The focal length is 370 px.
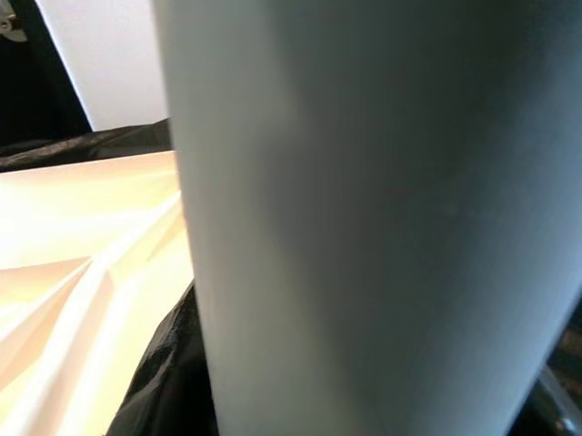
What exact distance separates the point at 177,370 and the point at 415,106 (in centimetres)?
5.4

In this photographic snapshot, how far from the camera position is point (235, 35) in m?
0.063

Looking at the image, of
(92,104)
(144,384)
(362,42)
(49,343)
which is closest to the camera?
(362,42)

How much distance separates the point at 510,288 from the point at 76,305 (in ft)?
0.793

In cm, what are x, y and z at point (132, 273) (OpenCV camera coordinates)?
(-10.2, 3.9, 23.6)

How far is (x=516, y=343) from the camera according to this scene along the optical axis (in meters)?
0.045

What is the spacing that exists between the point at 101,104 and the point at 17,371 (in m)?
0.448

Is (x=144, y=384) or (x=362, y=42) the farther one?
(x=144, y=384)

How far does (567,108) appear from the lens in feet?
0.120

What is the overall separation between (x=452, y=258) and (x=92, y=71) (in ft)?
1.971

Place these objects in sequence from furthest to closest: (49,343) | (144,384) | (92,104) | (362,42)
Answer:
(92,104), (49,343), (144,384), (362,42)

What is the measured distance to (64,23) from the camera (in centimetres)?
49.3

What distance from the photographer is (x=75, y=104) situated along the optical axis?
1.750 feet

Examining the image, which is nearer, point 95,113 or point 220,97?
point 220,97

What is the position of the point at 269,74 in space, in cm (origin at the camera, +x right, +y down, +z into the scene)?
(-0.2, -1.6, 4.2)

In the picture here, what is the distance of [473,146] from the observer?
36 mm

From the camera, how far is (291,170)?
4.2 centimetres

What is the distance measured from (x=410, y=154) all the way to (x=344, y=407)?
3.6 centimetres

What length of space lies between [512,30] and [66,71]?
615mm

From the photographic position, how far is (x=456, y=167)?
1.44 inches

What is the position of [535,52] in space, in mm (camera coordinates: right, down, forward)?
(23, -15, 34)

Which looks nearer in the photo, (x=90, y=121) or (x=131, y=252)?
(x=131, y=252)

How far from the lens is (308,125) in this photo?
0.132 feet
